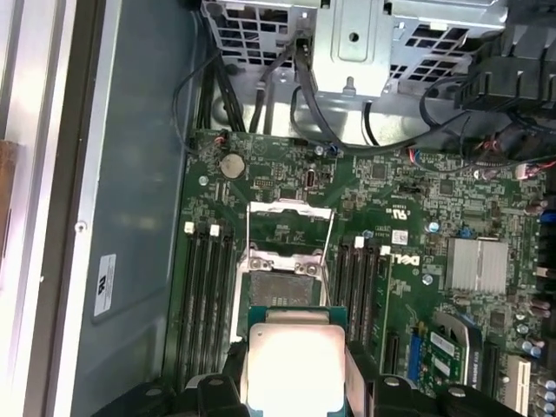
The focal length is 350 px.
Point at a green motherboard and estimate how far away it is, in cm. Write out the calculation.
Location: (406, 221)
Edge pixels: (174, 258), (533, 291)
Apparent span = sqrt((533 - 174)^2 + (291 - 258)^2) = 361 px
Physical span: about 29.9 cm
Distance = focal length * physical span / apparent span = 350 * 29.9 / 361 = 29.0 cm
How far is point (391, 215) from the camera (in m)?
0.288
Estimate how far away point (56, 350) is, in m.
0.137
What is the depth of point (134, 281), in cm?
21.3
